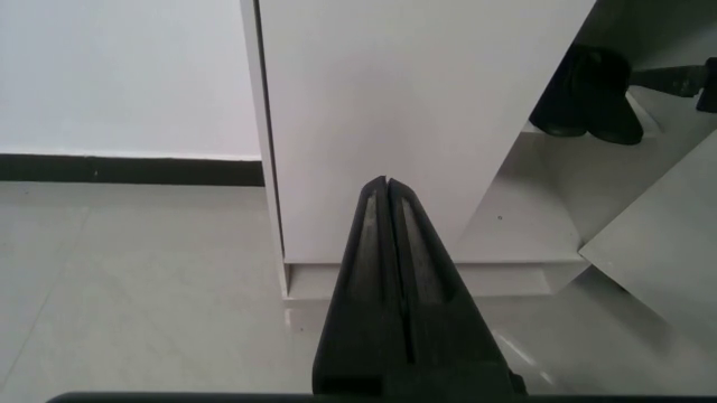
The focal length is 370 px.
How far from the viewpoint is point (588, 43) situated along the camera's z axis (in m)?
0.443

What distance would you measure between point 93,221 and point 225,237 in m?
0.196

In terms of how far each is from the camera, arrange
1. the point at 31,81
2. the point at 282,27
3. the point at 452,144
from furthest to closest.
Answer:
the point at 31,81 > the point at 452,144 > the point at 282,27

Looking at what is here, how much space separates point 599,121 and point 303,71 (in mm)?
280

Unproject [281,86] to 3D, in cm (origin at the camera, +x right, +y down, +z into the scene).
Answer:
(-4.9, -7.8, 24.3)

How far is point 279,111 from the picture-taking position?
0.257 metres

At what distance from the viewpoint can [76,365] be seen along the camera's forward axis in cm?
42.1

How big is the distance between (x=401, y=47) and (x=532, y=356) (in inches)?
18.11

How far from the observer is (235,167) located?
1.857 feet

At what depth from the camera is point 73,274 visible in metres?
0.486

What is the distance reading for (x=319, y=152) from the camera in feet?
0.951

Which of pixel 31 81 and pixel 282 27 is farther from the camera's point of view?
pixel 31 81

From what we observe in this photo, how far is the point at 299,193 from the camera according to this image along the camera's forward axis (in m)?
0.324

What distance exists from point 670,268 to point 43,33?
71.4 centimetres

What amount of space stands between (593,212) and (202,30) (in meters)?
0.511

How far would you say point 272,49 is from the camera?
22.3cm

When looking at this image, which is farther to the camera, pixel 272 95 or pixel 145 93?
pixel 145 93

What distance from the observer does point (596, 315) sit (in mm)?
540

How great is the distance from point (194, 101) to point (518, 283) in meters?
0.533

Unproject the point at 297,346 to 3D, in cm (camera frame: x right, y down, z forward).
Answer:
(-7.4, 18.4, 46.5)

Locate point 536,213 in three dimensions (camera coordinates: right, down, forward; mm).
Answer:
(241, 13, 481)

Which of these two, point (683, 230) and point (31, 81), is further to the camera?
point (31, 81)

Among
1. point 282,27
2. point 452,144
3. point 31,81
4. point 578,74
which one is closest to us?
point 282,27
